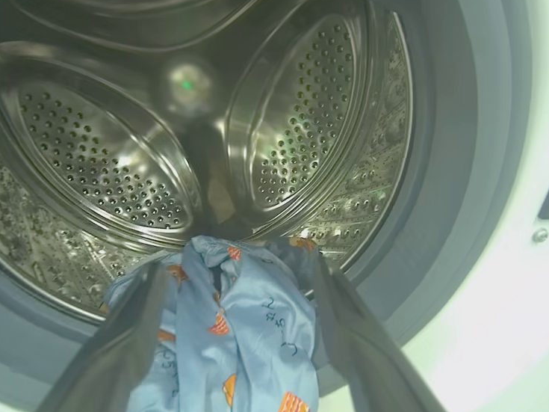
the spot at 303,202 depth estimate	57.3 cm
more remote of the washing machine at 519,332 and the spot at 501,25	the washing machine at 519,332
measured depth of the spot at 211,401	21.7 cm
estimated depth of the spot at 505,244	21.5 cm
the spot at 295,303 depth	26.6 cm
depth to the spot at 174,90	48.3 cm
